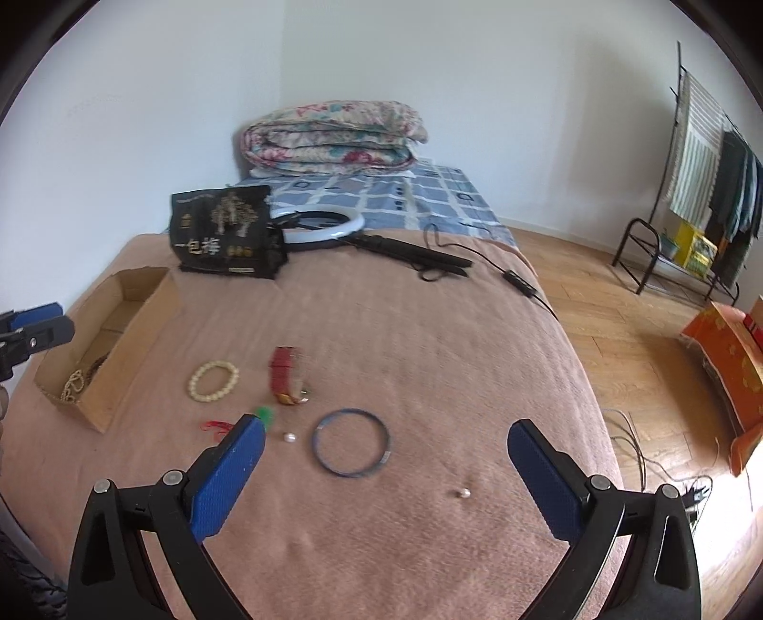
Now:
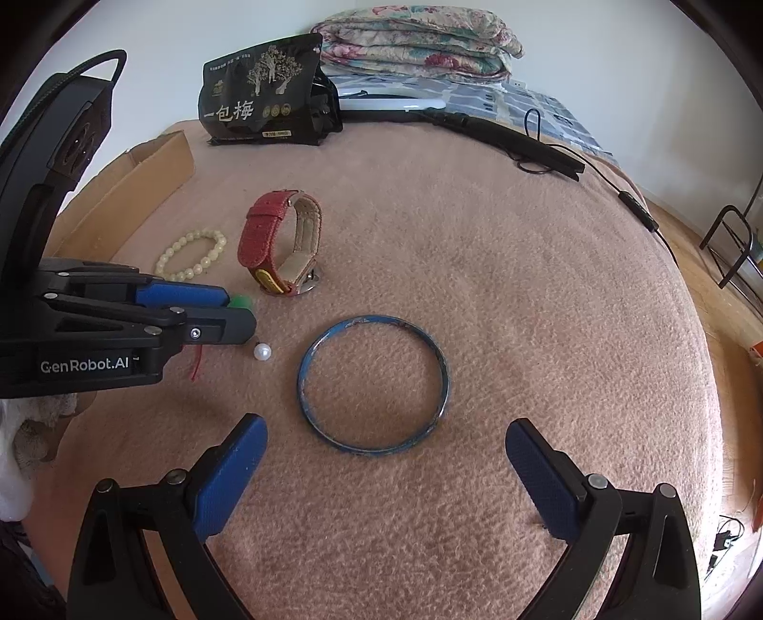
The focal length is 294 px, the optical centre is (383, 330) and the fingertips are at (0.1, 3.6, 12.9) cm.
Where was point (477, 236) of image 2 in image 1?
[393, 350]
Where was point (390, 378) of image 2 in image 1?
[360, 439]
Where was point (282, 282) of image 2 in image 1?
[293, 399]
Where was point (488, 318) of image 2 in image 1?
[405, 399]
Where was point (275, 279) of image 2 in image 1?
[290, 398]
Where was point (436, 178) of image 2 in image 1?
[364, 305]
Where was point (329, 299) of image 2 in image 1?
[318, 404]
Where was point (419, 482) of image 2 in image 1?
[385, 483]
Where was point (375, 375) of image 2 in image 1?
[352, 439]
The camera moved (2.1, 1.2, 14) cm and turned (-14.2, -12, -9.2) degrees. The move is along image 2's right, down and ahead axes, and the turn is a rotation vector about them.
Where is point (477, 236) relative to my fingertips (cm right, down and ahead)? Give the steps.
Same point in image 1: (393, 350)
Lens distortion: too large to triangulate
Depth ≈ 19.3 cm
Right of the camera ≈ 6.7 cm
Down from the camera ≈ -6.7 cm
Offset = (right, down, depth) - fingertips = (6.7, -6.7, 19.3) - (0.1, 3.6, 12.9) = (6.6, -10.3, 6.4) cm
Is that point where the fingertips would close? no
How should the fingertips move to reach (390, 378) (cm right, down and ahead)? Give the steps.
Same point in image 1: (360, 439)
Lens distortion: too large to triangulate
Depth ≈ 13.6 cm
Right of the camera = (x - centre x) * depth / focal length = (390 - 383) * 13.6 / 294 = 0.3 cm
Down from the camera = (y - centre y) * depth / focal length = (378 - 330) * 13.6 / 294 = 2.2 cm
Offset = (right, down, depth) - fingertips = (0.3, 2.2, 13.6) - (0.1, 3.6, 12.9) = (0.2, -1.4, 0.7) cm
Is that point where the fingertips would close? maybe
